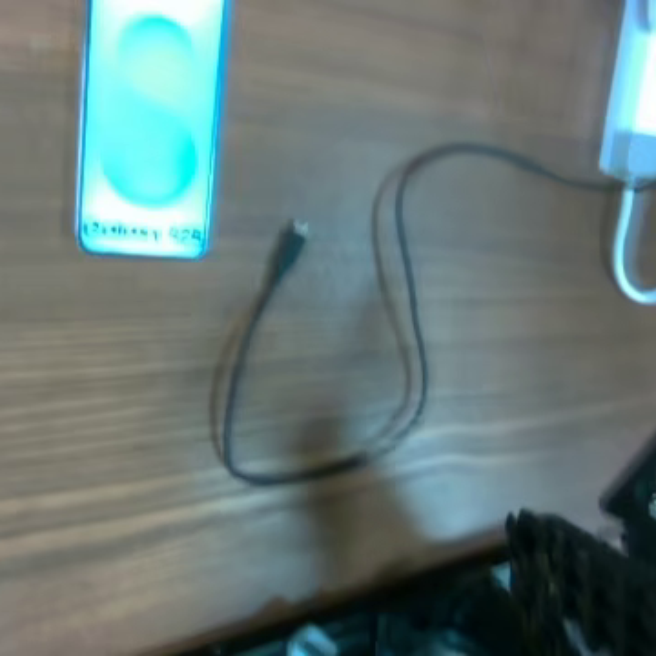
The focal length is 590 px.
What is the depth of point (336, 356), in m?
0.39
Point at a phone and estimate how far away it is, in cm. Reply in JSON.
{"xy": [153, 44], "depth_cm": 29.6}
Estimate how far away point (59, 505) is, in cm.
32.9
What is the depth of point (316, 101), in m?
0.35
